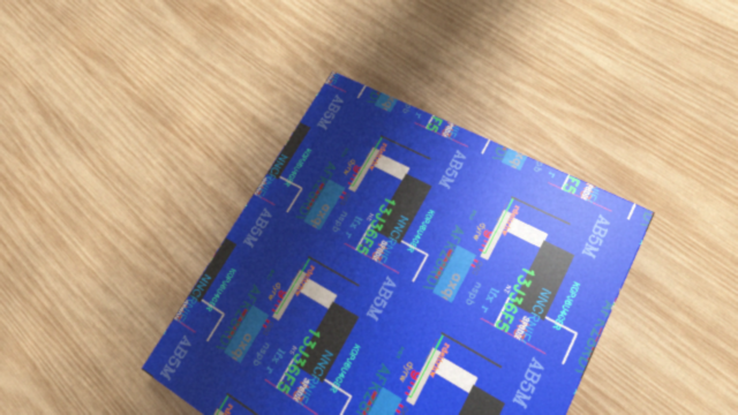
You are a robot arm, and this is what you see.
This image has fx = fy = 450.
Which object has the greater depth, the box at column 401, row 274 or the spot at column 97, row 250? The spot at column 97, row 250
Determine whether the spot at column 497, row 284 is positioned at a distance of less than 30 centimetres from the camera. Yes
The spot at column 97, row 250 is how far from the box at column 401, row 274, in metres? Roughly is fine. 0.18 metres
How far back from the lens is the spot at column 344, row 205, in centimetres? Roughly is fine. 21 centimetres
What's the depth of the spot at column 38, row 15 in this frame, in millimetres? 313 millimetres
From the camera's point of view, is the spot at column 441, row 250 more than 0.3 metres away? No
